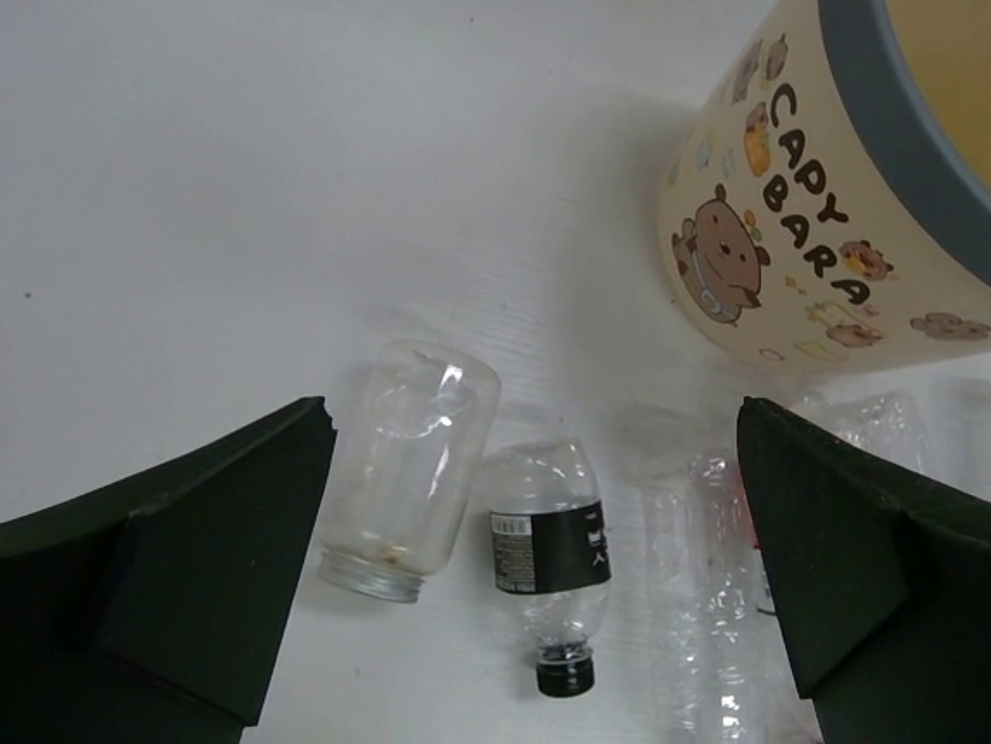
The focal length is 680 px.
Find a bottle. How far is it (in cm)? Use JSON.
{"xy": [540, 485], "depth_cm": 37.0}
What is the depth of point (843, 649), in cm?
9.8
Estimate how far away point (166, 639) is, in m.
0.087
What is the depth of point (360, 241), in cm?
41.7
